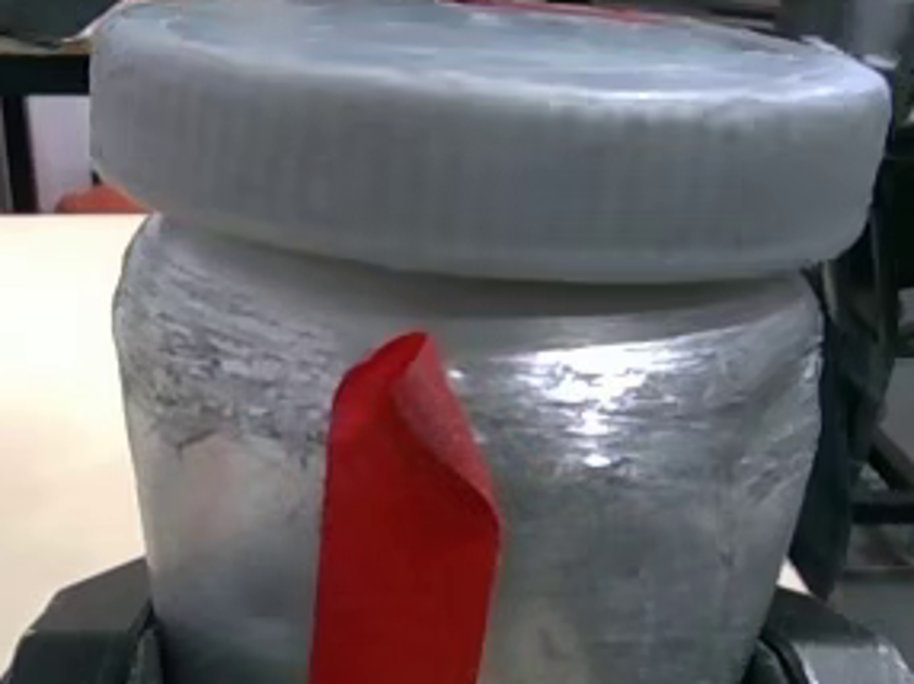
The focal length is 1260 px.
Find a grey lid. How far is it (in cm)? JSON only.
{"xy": [407, 132], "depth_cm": 6.1}
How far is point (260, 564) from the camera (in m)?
0.071
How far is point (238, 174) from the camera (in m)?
0.066
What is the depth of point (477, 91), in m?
0.060
